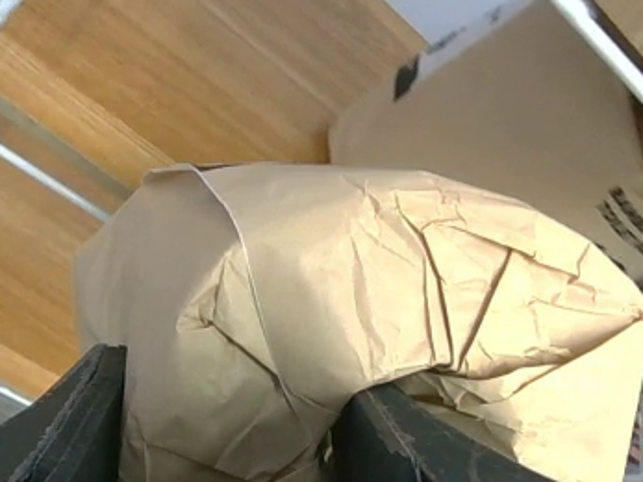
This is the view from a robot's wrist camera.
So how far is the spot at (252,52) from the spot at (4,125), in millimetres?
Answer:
The spot at (4,125) lies at a distance from the spot at (252,52) of about 119 mm.
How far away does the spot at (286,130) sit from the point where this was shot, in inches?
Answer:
The distance from the camera to the spot at (286,130) is 12.5 in.
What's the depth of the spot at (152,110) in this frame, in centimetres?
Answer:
From the viewpoint of this photo, the spot at (152,110) is 27.3 cm away.
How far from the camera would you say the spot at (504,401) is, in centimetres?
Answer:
The camera sees the spot at (504,401) at a depth of 12.8 cm.
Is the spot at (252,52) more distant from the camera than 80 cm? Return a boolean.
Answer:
False
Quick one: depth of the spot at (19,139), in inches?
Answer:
From the viewpoint of this photo, the spot at (19,139) is 9.6 in away.
